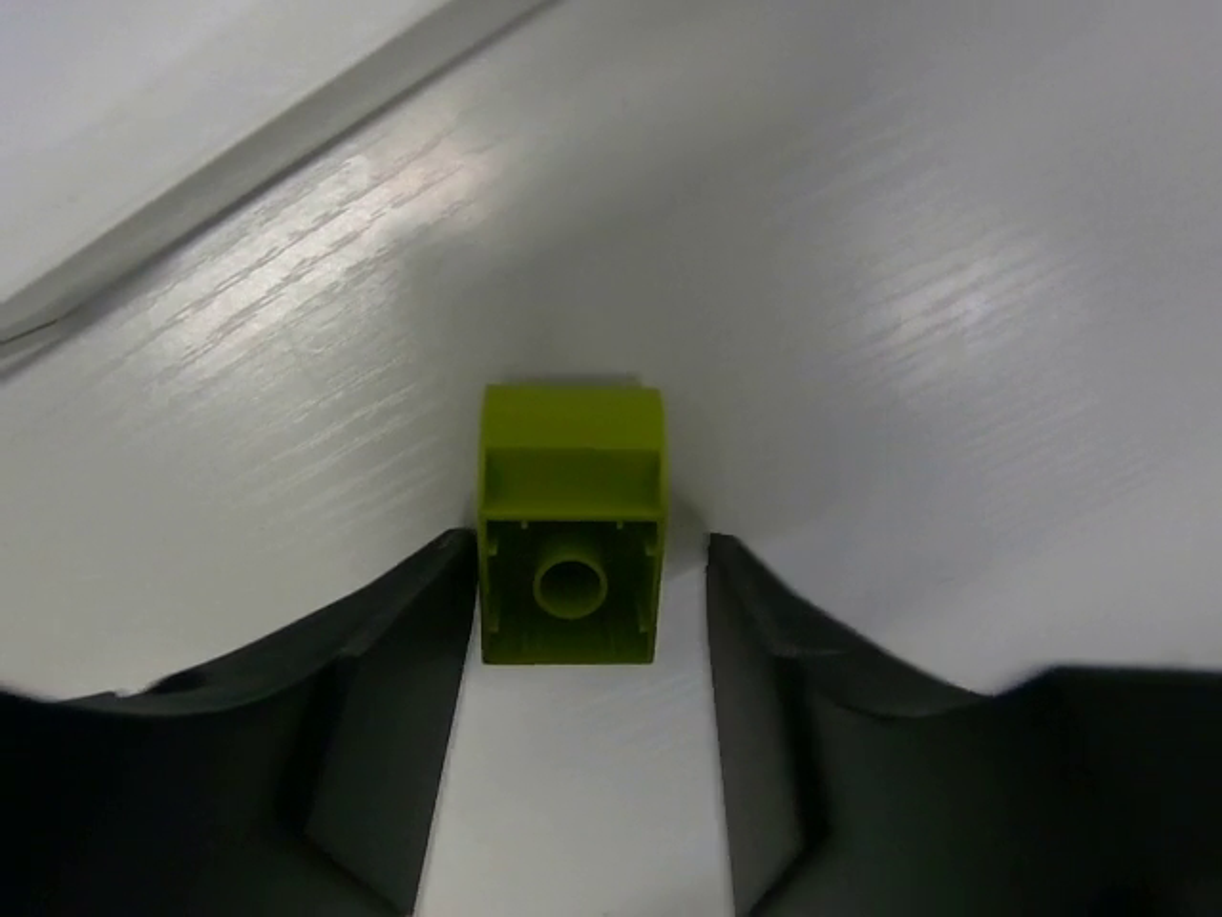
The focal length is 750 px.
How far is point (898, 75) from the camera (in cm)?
12.2
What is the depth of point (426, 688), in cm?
11.1
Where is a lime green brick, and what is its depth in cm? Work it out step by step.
Location: (575, 488)
Endpoints: (572, 386), (572, 663)
Apparent size = 663 - 386 = 277 px
Actual size ≈ 5.0 cm
Depth = focal length * actual size / apparent size = 750 * 5.0 / 277 = 13.5 cm
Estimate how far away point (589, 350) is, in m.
0.14
